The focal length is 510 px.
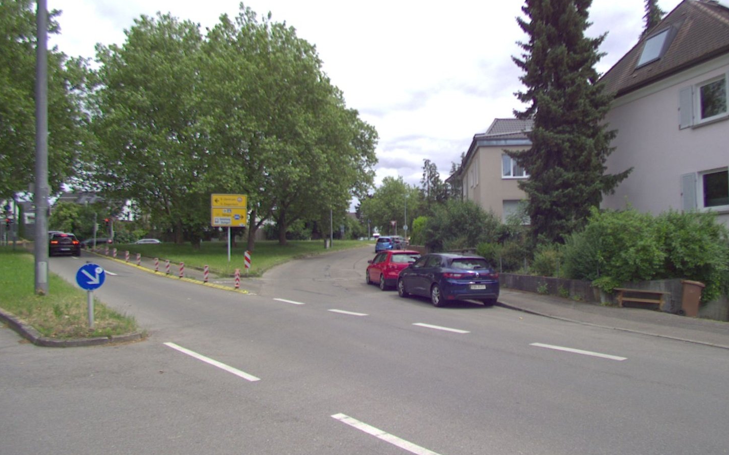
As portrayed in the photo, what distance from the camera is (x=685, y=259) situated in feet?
40.1

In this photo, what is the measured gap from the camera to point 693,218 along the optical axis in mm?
12773

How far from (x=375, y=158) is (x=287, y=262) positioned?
85.4 ft

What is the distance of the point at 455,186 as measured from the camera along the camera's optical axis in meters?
46.3

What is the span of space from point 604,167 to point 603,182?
996 millimetres

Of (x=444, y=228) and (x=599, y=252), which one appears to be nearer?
(x=599, y=252)

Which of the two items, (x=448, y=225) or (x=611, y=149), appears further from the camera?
(x=448, y=225)

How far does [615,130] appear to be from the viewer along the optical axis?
17951 millimetres

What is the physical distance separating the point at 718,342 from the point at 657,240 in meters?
4.87

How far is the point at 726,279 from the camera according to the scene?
12.6 m

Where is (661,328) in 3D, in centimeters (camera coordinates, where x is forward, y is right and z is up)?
(969, 597, -196)

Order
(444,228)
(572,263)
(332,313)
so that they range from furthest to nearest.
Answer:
1. (444,228)
2. (572,263)
3. (332,313)

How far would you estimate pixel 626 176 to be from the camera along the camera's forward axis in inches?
689

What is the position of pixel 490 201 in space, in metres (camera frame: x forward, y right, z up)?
(30.42, 7.72, 1.54)

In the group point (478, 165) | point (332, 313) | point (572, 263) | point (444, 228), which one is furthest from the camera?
point (478, 165)

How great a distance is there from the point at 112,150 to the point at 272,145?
50.0ft

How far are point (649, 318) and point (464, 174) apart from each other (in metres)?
30.3

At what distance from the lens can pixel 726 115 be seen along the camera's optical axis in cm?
1476

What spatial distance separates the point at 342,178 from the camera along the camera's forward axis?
137 feet

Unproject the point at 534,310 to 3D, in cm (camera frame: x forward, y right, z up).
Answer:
(1253, 434, -206)

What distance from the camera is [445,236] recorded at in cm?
2325

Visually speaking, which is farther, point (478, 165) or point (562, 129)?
point (478, 165)

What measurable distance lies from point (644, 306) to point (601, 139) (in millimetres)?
7043
